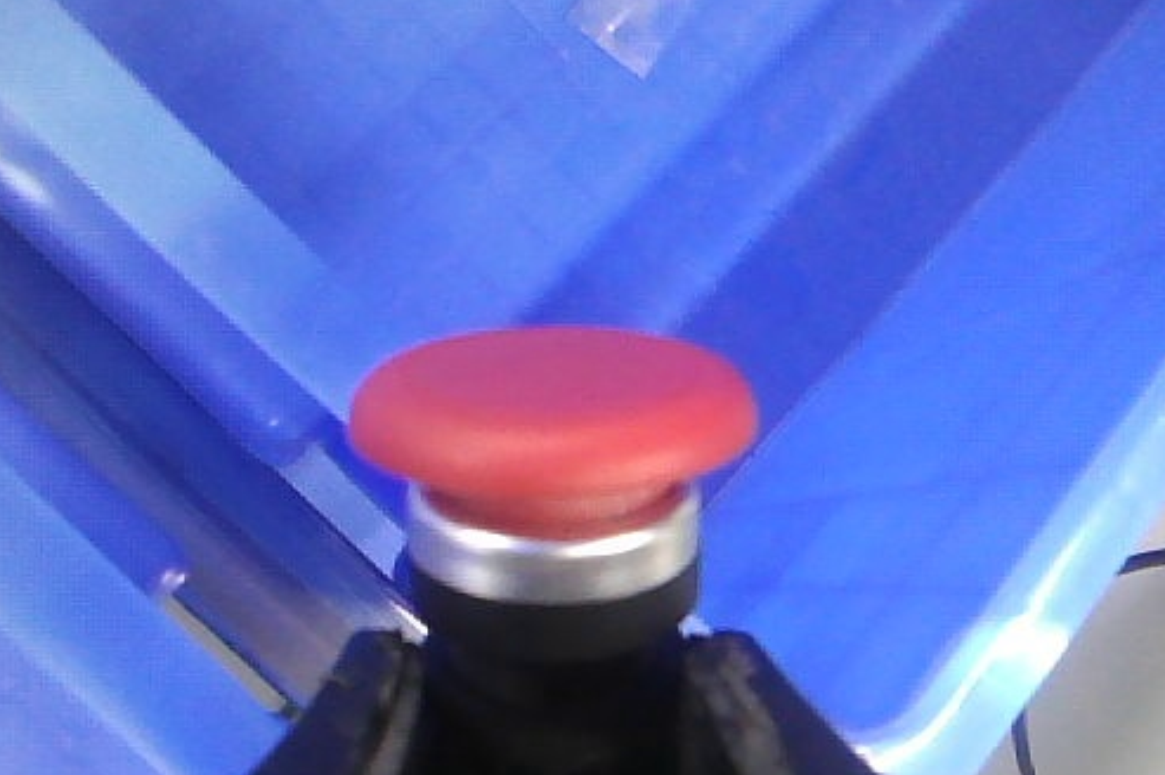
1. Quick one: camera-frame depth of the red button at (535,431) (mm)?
Looks like 92 millimetres.
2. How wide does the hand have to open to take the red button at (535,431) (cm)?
3.5 centimetres wide.
